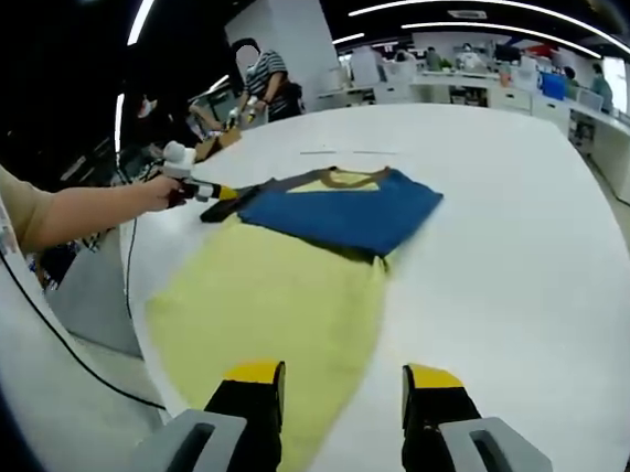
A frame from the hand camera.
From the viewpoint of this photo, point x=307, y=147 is 64cm away.
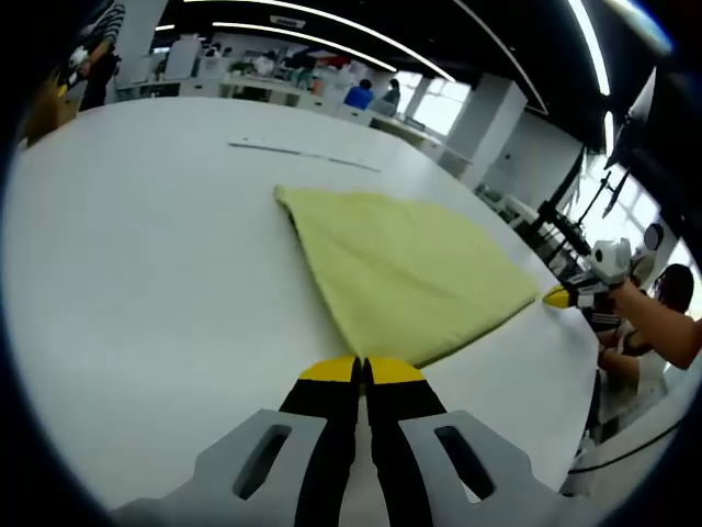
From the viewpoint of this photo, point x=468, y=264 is 28cm away.
